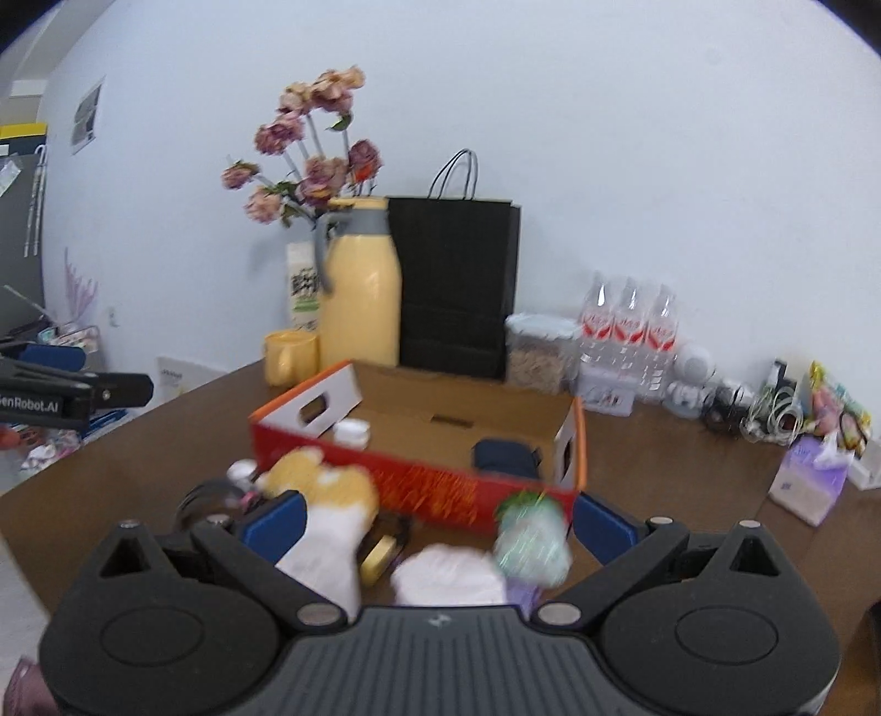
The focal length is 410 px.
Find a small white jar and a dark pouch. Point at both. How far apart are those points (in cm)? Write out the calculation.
Small white jar: pixel (353, 432), depth: about 47.5 cm
Dark pouch: pixel (504, 456), depth: about 44.1 cm
Offset across the image: about 17.4 cm
Depth offset = 47.5 - 44.1 = 3.4 cm
Distance = sqrt(offset across the image^2 + depth offset^2) = sqrt(17.4^2 + 3.4^2) = 17.7 cm
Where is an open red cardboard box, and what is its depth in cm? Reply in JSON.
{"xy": [429, 484], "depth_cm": 35.0}
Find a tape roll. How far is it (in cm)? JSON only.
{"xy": [380, 551], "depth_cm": 30.7}
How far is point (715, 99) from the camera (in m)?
0.497
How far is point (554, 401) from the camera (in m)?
0.528
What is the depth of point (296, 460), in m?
0.346
